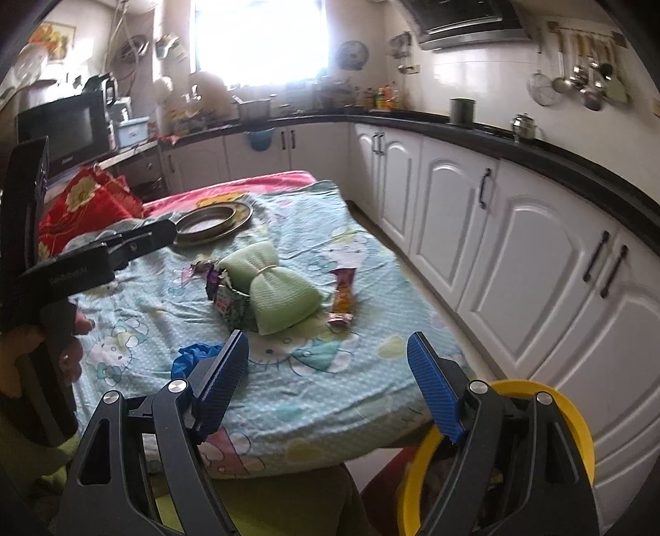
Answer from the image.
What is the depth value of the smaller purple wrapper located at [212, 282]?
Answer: Around 12.2 in.
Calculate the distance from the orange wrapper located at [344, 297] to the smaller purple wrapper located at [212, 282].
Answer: Around 6.8 in.
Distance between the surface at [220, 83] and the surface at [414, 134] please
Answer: Around 64.9 in.
